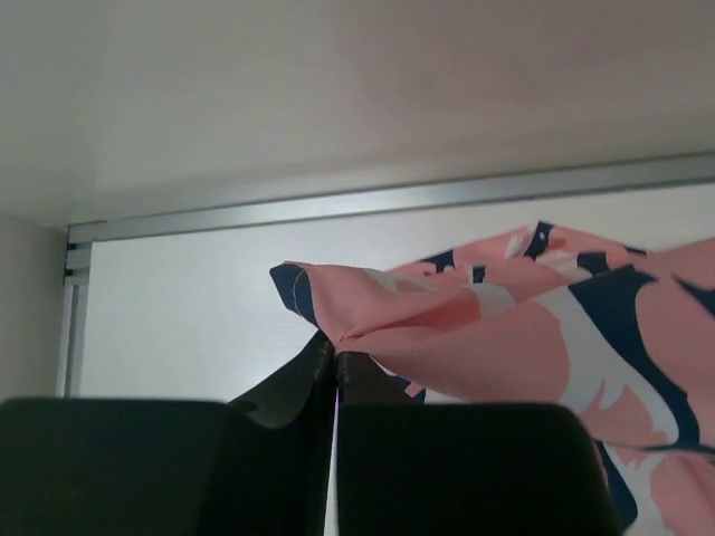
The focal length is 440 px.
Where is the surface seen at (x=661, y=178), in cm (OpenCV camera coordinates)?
(26.0, -8.0, 37.0)

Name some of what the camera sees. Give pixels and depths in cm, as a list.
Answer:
- metal rail (391, 201): 40.9 cm

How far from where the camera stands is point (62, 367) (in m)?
0.458

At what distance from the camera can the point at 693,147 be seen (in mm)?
358

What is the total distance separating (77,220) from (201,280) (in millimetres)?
157

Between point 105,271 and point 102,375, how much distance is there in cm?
10.5

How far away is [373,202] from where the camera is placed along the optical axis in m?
0.411

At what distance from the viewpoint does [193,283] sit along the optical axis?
42.9cm

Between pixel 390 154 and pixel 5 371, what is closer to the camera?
pixel 390 154

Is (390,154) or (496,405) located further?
(390,154)

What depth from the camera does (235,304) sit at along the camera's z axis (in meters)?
0.417

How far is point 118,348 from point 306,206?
0.234 meters

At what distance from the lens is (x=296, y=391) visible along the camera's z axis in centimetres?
8.2

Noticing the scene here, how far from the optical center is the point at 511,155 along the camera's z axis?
352mm

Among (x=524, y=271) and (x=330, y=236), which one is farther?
(x=330, y=236)

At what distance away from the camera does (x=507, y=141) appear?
323 mm

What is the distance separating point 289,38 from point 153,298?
1.063 ft

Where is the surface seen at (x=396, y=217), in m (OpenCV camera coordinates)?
(0.035, -0.051, 0.405)
